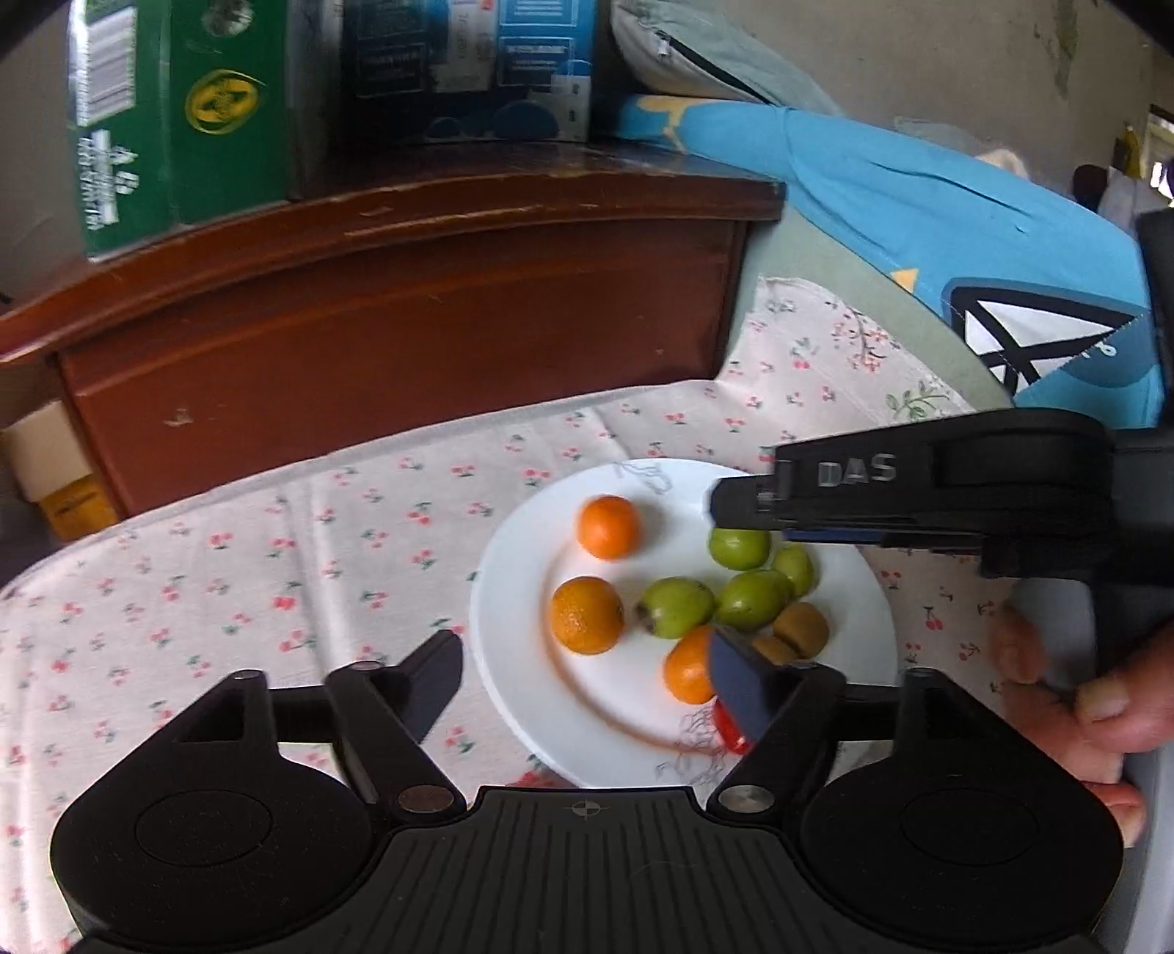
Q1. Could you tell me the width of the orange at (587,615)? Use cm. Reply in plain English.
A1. 3.2 centimeters or so.

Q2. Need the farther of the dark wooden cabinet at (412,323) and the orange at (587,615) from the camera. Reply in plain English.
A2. The more distant is the dark wooden cabinet.

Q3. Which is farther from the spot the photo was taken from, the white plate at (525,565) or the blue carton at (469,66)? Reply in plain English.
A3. The blue carton is further.

